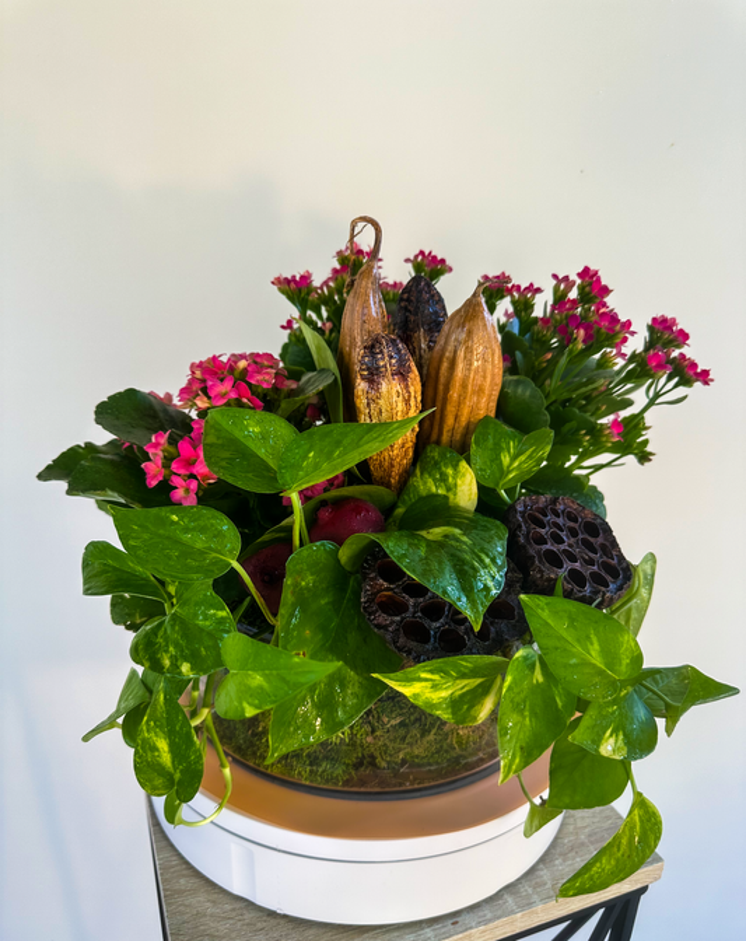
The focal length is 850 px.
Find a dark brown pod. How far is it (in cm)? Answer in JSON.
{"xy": [435, 616], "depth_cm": 42.1}
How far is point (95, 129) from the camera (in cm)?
68.9
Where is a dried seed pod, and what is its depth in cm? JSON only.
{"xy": [360, 315], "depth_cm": 49.7}
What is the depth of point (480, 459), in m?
0.461
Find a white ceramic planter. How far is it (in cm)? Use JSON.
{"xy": [357, 864], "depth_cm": 47.9}
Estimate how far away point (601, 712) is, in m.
0.379
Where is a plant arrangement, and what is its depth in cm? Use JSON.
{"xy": [392, 537], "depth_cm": 40.2}
